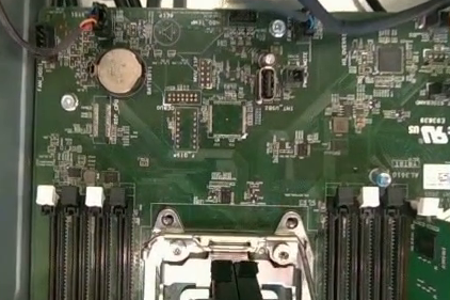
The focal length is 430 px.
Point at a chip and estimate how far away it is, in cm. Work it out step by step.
Pixel: (390, 59)
Endpoints: (390, 45), (390, 72)
Apparent span = 72 - 45 = 27 px
Real span: about 1.2 cm
Depth = focal length * real span / apparent span = 430 * 1.2 / 27 = 19.1 cm
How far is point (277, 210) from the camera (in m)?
0.191
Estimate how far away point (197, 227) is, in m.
0.191
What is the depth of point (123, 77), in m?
0.187
